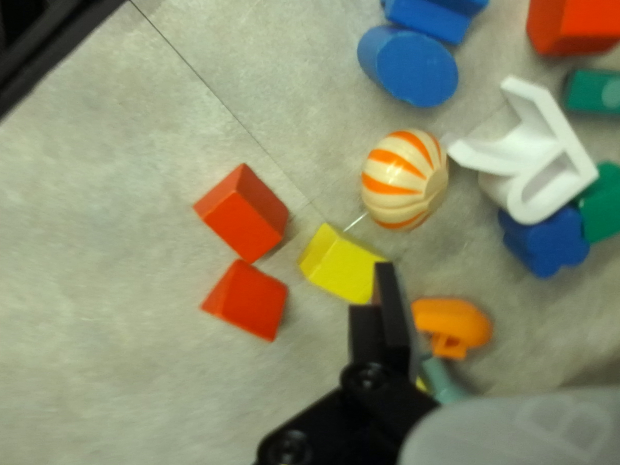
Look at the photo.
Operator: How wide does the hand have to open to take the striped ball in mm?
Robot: 47 mm
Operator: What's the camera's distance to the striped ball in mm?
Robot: 275 mm
